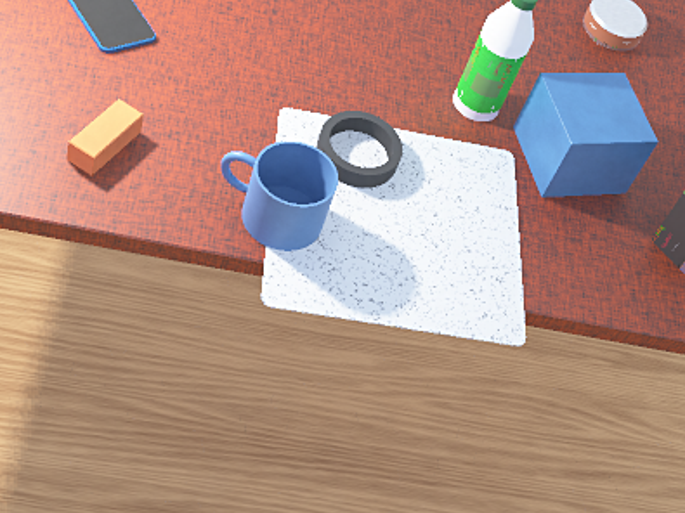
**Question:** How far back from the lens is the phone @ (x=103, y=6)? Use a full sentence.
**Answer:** The phone @ (x=103, y=6) lies at roughly 1.50 m from the camera.

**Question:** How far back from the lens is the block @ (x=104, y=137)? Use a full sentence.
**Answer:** The block @ (x=104, y=137) lies at roughly 1.35 m from the camera.

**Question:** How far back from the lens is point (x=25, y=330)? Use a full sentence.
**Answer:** Point (x=25, y=330) lies at roughly 1.99 m from the camera.

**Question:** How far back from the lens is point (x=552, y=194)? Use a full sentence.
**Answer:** Point (x=552, y=194) lies at roughly 1.49 m from the camera.

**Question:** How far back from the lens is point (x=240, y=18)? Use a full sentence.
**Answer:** Point (x=240, y=18) lies at roughly 1.55 m from the camera.

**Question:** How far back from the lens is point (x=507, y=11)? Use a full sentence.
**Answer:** Point (x=507, y=11) lies at roughly 1.43 m from the camera.

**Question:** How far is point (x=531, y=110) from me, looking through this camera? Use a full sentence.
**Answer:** The distance between the lens and point (x=531, y=110) is 1.50 m.

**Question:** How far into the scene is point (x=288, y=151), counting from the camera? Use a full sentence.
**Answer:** Point (x=288, y=151) appears at a camera distance of 1.35 m.

